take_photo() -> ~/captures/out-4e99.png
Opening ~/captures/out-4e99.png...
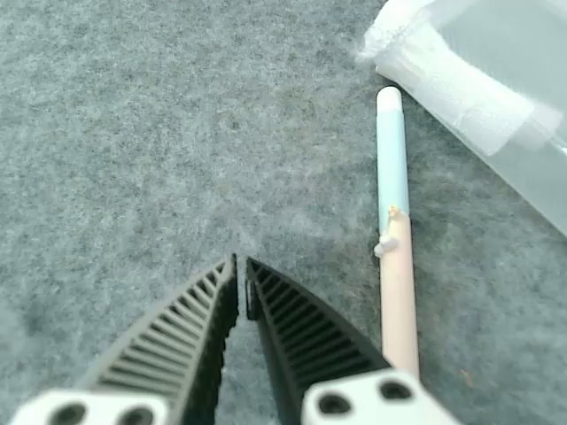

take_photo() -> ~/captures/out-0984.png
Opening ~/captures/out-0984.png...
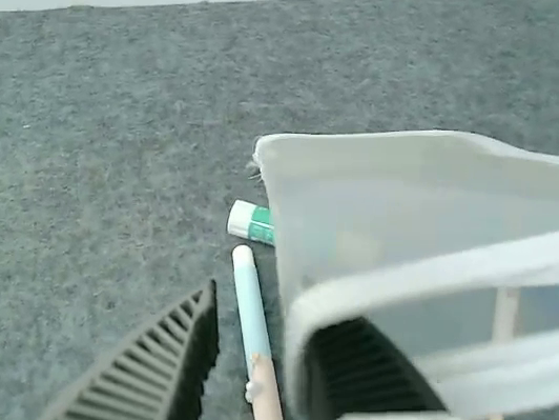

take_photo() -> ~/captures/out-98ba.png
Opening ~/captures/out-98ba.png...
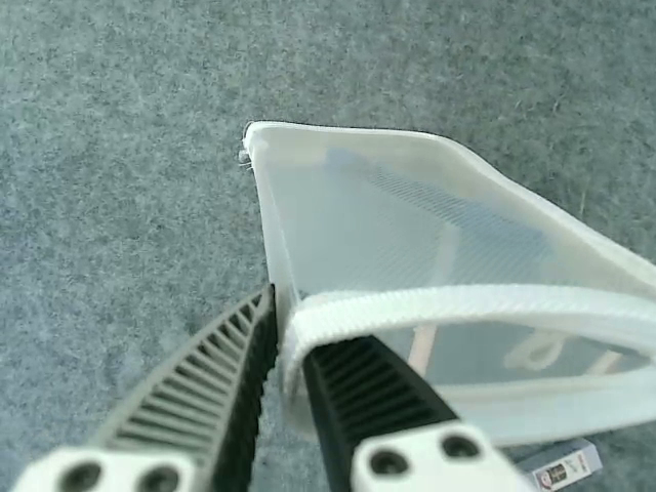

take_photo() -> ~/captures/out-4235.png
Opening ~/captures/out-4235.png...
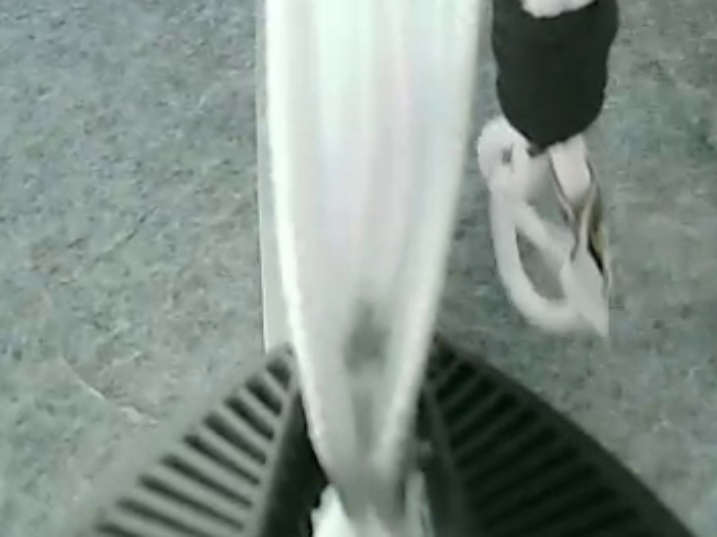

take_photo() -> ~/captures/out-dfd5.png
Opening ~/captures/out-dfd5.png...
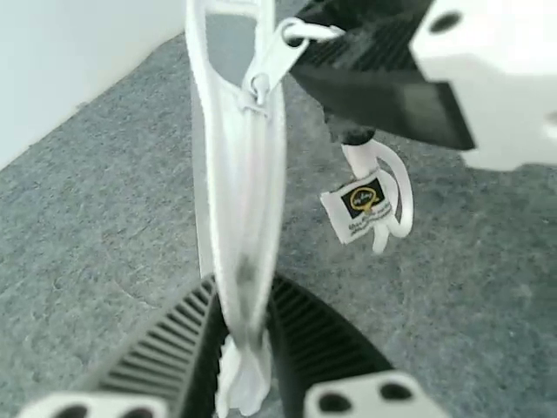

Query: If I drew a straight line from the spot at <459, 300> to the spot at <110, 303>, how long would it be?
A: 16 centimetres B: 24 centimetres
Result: B
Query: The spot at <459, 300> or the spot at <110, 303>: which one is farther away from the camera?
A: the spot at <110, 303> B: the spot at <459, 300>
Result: A
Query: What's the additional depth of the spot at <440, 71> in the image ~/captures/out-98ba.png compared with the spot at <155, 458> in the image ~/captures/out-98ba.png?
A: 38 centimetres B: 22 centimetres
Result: B
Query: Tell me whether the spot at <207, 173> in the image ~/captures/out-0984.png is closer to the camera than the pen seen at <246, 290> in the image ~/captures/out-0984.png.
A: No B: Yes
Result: A
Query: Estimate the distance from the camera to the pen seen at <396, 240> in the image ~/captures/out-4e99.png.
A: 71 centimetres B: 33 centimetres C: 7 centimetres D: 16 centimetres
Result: D
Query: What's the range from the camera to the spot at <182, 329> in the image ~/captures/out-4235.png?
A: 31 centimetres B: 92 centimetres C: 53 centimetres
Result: A
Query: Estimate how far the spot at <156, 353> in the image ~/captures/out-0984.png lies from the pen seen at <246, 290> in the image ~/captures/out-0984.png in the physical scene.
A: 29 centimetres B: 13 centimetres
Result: B
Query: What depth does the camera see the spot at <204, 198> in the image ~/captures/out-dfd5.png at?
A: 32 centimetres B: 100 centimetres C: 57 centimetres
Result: A
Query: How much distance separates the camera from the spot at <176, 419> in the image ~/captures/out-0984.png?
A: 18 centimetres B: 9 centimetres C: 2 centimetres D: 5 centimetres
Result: B
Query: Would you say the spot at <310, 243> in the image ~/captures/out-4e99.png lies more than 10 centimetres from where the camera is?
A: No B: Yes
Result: B
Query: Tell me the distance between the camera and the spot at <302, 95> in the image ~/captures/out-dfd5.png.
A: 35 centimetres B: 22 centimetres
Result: A
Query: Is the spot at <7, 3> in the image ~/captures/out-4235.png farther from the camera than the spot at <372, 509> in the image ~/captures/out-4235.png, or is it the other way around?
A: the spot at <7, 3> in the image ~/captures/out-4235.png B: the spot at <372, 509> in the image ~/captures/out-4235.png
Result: A
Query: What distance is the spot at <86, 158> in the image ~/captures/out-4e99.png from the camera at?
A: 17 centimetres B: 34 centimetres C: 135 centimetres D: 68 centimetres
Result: A
